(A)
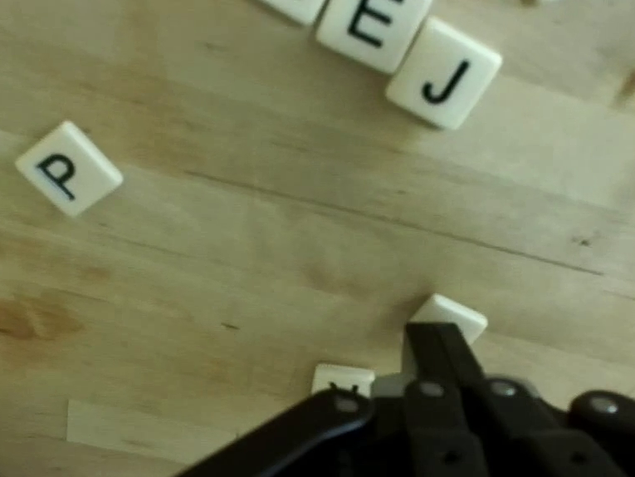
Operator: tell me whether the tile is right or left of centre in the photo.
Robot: right
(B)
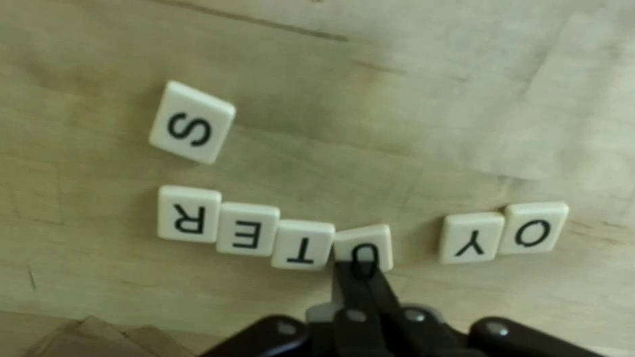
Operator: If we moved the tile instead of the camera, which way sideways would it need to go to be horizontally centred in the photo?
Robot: right
